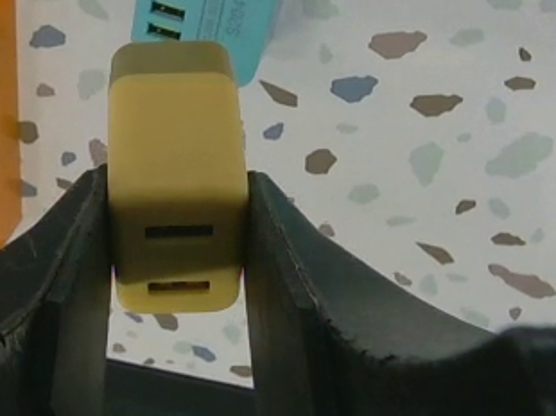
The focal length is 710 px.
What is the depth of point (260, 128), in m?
0.311
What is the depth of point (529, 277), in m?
0.312
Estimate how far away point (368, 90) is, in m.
0.284
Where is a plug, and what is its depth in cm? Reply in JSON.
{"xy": [174, 147], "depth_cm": 13.2}
